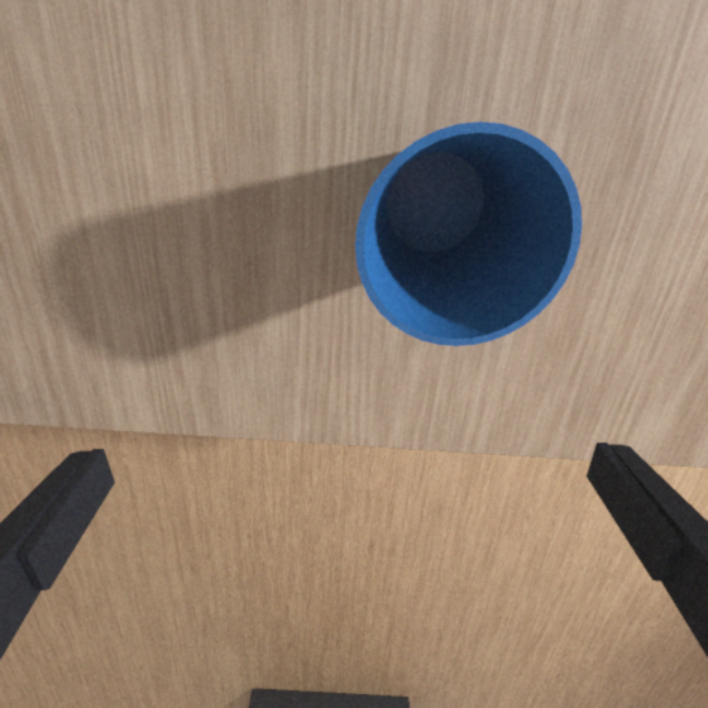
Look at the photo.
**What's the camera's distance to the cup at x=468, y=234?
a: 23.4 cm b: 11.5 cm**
a

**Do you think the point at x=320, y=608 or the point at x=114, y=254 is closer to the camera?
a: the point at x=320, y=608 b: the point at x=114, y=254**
b

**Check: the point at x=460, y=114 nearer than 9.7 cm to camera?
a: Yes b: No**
b

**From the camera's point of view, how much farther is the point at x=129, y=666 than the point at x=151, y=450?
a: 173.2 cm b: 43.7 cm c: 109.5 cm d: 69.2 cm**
b

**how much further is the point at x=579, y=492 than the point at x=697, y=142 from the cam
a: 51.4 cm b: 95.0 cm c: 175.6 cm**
b

